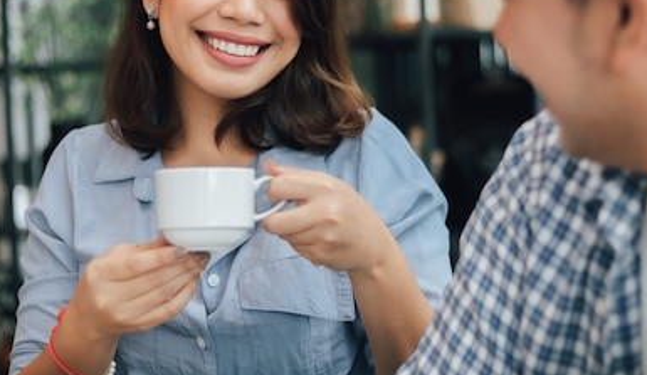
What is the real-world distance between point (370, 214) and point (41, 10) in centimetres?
313

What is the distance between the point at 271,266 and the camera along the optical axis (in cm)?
164

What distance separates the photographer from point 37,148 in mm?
4397

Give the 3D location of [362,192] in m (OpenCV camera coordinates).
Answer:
(0.05, 0.01, 1.67)

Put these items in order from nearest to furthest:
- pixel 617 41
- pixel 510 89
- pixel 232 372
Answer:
pixel 617 41
pixel 232 372
pixel 510 89

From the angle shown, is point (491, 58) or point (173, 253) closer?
point (173, 253)

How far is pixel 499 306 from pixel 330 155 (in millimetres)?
587

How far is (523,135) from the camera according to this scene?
126 centimetres

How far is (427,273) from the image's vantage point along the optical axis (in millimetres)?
1652

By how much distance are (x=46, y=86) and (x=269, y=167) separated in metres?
3.07

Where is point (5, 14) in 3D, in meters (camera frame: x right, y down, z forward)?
(-1.06, -0.58, 4.21)

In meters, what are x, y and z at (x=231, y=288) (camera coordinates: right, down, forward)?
(-0.12, 0.13, 1.64)

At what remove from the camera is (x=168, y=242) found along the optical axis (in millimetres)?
1309

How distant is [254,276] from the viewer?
164 centimetres

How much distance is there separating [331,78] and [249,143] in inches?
5.8

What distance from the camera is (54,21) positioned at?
14.0ft

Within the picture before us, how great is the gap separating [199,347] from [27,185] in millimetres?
2882

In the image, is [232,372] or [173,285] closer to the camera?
[173,285]

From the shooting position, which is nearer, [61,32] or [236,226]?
[236,226]

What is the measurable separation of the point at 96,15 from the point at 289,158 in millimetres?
2655

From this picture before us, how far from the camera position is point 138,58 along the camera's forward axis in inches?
72.1

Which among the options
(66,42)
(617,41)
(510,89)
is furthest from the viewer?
(66,42)

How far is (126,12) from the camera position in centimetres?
187
